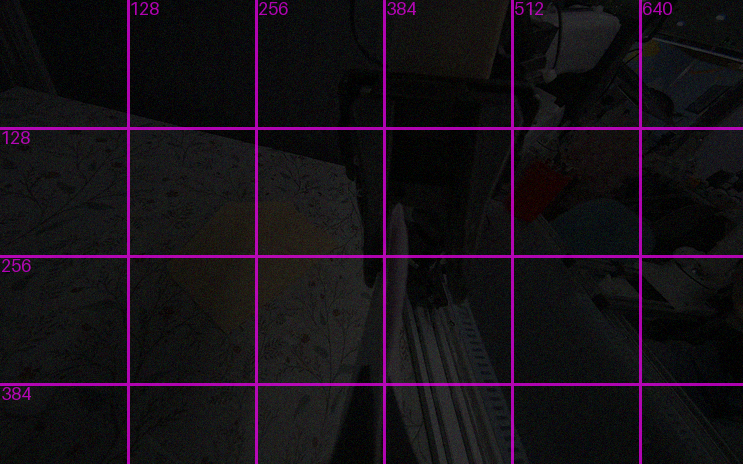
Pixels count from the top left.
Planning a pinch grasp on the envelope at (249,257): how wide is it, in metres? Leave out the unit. 0.217
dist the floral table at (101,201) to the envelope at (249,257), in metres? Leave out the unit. 0.226
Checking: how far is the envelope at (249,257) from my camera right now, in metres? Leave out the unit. 0.397
